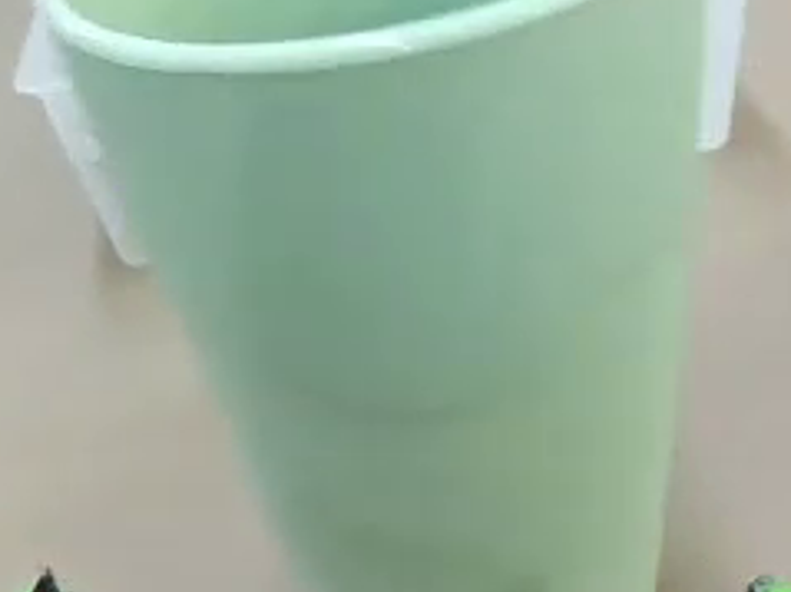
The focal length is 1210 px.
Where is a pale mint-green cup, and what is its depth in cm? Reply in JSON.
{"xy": [395, 157], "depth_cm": 12.3}
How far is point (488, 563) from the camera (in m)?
0.172
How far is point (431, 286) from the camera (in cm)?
13.4
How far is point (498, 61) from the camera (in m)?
0.118
